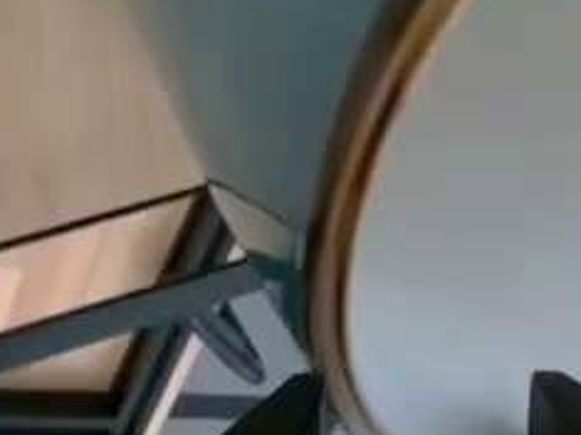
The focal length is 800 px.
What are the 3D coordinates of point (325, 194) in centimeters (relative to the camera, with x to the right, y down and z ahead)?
(0.4, -0.2, 8.2)

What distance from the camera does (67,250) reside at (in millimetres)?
219

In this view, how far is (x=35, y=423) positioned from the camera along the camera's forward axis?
11.00 inches

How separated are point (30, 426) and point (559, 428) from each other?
0.750 feet

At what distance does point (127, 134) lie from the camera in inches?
7.79

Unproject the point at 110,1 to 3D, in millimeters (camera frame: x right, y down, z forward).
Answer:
(-38, -46, 178)

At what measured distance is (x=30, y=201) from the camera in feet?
0.644

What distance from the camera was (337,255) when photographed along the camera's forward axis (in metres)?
0.084

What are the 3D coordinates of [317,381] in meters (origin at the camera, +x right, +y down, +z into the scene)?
(0.004, 0.020, 0.098)

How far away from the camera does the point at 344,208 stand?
81 mm

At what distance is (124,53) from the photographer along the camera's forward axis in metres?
0.186

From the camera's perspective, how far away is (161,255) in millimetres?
236

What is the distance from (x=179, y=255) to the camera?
0.786ft
